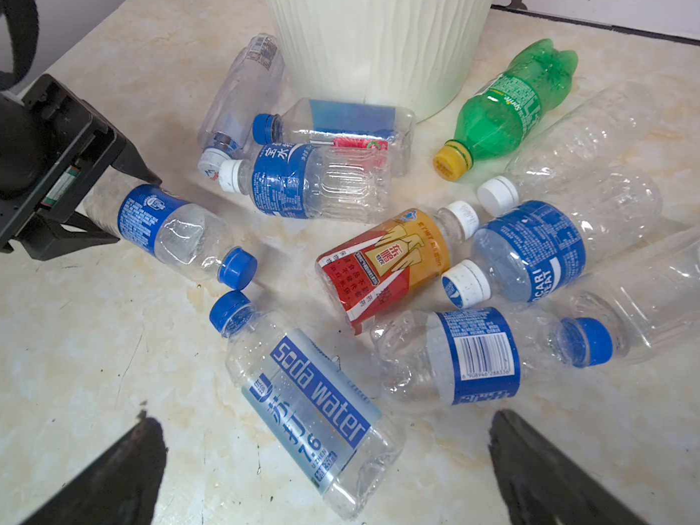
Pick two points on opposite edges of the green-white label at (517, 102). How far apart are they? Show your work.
Real size ≈ 5.4 cm
Edge pixels: (493, 81), (538, 121)
Size in the image = √((538 − 493)² + (121 − 81)²) = 60 px
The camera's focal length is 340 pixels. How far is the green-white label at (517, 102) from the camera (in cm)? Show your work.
Depth = focal length × real size / size in the image = 340 × 5.4 / 60 = 30.6 cm
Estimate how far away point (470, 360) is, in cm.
21.0
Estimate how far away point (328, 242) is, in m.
0.321
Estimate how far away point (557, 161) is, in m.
0.287
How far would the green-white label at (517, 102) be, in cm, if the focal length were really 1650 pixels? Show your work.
Depth = focal length × real size / size in the image = 1650 × 5.4 / 60 = 148.5 cm
